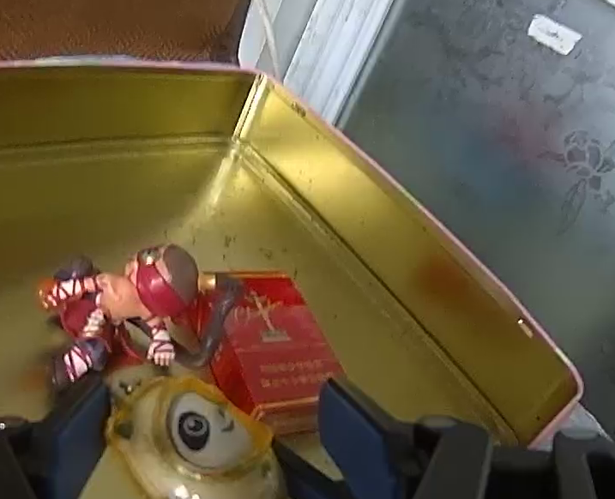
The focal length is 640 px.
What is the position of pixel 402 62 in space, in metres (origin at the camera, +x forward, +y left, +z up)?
(0.525, -0.083, 0.158)

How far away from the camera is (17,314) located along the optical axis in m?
0.28

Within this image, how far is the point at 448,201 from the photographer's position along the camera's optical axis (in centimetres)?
52.8

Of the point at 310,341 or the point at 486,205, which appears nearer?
the point at 310,341

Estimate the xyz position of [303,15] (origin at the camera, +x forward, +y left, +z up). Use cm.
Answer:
(55.9, 0.0, 21.4)

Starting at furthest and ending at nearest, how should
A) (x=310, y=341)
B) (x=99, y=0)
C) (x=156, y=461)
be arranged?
(x=99, y=0) > (x=310, y=341) > (x=156, y=461)

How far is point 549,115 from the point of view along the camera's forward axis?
1.479ft

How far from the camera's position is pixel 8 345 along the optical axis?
264 mm

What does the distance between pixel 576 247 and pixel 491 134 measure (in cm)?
11.1

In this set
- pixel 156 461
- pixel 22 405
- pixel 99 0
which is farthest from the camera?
pixel 99 0

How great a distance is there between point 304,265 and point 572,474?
31.9 cm

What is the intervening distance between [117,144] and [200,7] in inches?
7.35

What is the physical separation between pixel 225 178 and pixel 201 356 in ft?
0.65

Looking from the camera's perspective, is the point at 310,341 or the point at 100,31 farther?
the point at 100,31

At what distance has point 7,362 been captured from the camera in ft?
0.84

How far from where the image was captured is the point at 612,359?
1.494ft

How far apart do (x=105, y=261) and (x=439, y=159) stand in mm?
303

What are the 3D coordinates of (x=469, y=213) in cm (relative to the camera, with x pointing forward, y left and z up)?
(51.6, -13.4, 2.9)

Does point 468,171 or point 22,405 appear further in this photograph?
point 468,171

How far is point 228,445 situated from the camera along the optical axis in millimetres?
140

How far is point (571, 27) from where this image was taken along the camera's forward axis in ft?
1.38

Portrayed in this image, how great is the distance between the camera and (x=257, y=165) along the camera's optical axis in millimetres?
454

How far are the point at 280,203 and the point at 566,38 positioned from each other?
9.66 inches
